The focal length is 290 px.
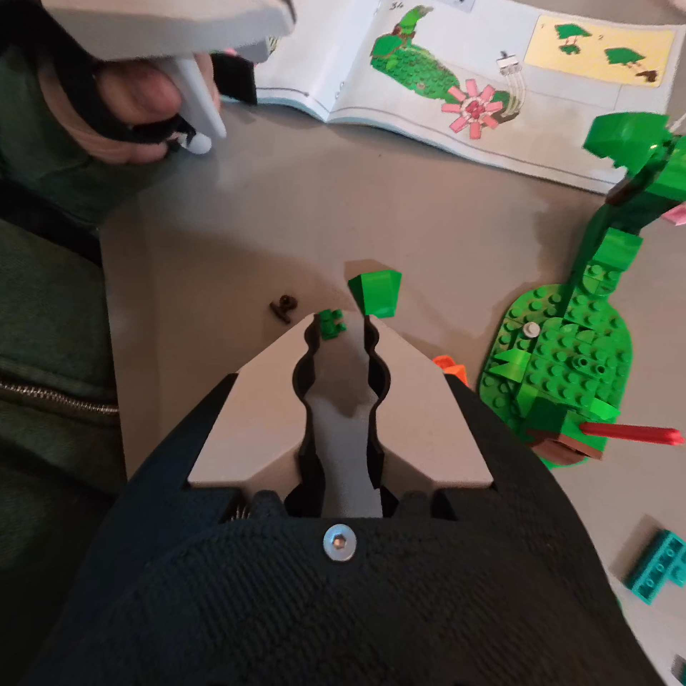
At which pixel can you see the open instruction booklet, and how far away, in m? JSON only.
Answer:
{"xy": [408, 55], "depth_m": 0.187}

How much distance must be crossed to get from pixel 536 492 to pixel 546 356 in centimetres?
10.3

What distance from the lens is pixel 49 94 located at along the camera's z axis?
0.117 m

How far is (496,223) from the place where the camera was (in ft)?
0.555

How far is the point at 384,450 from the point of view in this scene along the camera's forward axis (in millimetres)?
70

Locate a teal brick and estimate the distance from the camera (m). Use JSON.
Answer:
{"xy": [660, 564], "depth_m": 0.126}

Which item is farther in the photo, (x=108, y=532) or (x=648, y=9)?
(x=648, y=9)

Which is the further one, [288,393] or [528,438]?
[528,438]

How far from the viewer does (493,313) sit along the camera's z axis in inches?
6.27

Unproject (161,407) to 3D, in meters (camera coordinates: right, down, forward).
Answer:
(-0.103, 0.037, 0.163)

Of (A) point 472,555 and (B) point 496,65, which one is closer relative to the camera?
(A) point 472,555

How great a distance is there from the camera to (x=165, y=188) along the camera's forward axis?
7.57 inches

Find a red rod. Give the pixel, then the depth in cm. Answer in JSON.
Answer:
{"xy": [631, 434], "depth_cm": 9.0}

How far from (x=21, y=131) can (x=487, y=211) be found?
0.781 feet

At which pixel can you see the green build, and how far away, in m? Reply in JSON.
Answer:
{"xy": [556, 363], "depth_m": 0.141}

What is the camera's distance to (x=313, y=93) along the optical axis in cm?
18.8

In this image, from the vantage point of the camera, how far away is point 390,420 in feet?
0.257

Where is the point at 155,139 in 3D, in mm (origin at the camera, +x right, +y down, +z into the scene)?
(-80, -87, 122)

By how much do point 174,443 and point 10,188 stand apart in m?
0.194

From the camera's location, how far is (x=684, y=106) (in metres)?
0.174

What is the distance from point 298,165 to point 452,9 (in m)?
0.150

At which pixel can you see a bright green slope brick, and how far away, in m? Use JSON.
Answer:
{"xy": [377, 295], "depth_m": 0.157}

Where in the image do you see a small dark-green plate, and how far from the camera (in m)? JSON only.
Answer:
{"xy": [331, 324], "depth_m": 0.161}
